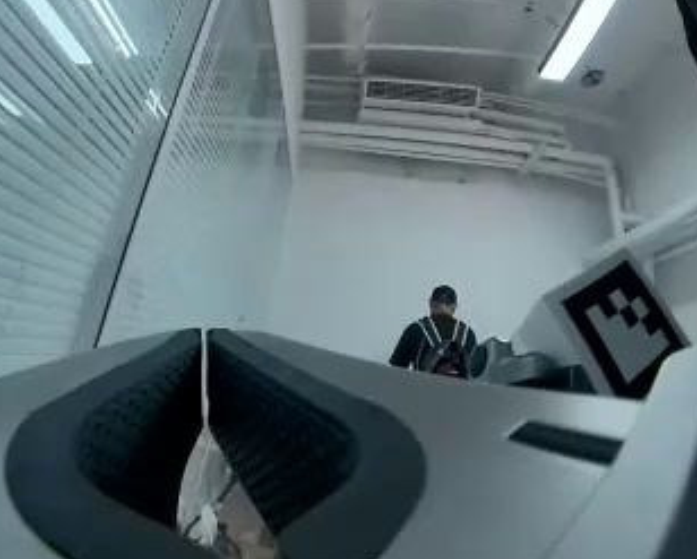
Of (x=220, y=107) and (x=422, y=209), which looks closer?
(x=220, y=107)

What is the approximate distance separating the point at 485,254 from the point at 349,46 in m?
2.017

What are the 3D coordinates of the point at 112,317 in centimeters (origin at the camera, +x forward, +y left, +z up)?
(45.1, 34.5, -8.1)

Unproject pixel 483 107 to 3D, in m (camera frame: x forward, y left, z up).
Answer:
(2.708, -1.182, 1.288)

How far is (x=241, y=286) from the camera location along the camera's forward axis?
1354 mm

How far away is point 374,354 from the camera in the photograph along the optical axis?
109.08 inches

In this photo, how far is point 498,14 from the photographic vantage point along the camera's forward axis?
2109 millimetres

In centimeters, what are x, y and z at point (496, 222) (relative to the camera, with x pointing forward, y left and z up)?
(316.4, -130.6, 43.1)

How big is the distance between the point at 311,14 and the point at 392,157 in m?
1.424

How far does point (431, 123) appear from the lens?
258.1 cm

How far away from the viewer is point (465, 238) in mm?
3075

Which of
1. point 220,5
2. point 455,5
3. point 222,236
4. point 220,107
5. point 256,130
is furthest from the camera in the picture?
point 455,5

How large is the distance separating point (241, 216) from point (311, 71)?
2137mm

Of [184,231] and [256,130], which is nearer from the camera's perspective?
[184,231]

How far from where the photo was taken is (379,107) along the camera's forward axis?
8.095 feet

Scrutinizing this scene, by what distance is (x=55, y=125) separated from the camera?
0.241 meters

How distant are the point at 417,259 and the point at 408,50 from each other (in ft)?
5.322

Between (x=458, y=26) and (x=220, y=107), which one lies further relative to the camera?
(x=458, y=26)

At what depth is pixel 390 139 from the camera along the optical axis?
267.8 cm

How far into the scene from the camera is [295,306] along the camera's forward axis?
2665 mm

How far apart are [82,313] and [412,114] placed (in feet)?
8.667

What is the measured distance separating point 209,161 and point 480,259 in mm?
2742

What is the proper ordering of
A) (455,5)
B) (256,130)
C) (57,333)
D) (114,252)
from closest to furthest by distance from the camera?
1. (57,333)
2. (114,252)
3. (256,130)
4. (455,5)
